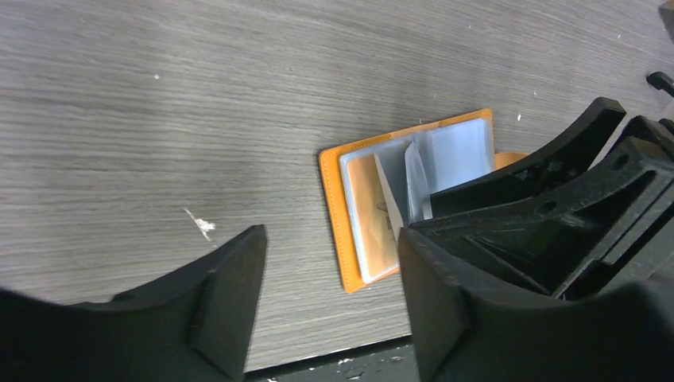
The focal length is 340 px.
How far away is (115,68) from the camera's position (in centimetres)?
16.5

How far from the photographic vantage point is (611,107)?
6.70 inches

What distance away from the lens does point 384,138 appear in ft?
0.79

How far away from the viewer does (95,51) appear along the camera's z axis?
0.528 ft

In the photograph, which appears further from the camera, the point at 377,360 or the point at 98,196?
the point at 377,360

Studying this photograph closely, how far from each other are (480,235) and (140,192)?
18.1 centimetres

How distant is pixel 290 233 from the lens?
8.73 inches

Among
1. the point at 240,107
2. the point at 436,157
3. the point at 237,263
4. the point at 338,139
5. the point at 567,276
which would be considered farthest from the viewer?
the point at 436,157

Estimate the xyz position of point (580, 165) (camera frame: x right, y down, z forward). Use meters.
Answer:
(0.133, -0.014, 0.186)

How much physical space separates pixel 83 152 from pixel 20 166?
25mm

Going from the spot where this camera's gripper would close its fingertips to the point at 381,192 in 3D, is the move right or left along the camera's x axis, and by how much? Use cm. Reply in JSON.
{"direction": "right", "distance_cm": 3.4}

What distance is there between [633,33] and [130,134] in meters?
0.49

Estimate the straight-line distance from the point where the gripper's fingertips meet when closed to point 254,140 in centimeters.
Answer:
8.5

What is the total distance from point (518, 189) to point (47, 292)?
0.26m

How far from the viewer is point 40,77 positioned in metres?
0.15

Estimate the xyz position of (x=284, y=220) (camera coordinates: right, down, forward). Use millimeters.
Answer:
(-34, 18, 218)

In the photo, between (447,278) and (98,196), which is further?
(98,196)

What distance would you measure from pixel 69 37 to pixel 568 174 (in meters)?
0.26

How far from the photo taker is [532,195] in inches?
7.94

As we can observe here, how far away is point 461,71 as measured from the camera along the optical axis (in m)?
0.27

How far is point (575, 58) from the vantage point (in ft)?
1.08

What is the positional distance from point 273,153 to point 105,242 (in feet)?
0.33

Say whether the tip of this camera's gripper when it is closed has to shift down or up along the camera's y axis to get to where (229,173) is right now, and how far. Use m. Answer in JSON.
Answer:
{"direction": "up", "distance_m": 0.029}

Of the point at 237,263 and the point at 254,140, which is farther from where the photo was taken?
the point at 254,140

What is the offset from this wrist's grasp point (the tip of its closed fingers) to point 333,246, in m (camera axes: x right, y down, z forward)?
(0.001, 0.019, 0.089)

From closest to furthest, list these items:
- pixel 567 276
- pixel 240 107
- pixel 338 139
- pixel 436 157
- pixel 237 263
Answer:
pixel 237 263 → pixel 567 276 → pixel 240 107 → pixel 338 139 → pixel 436 157

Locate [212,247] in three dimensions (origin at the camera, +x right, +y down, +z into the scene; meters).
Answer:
(-0.073, 0.033, 0.201)
